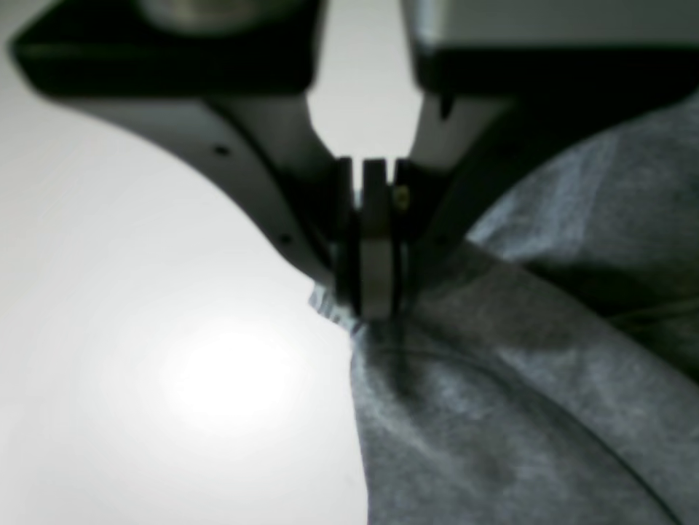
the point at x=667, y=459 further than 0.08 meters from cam yes
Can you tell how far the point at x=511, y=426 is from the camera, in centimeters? Somewhere near 13.7 centimeters.
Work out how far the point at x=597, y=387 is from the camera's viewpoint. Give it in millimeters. Roughly 133 millimeters.
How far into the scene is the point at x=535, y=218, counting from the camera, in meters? Roughly 0.170 meters.
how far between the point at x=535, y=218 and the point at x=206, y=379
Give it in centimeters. Looks like 18.1 centimeters.
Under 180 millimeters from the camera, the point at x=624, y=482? yes
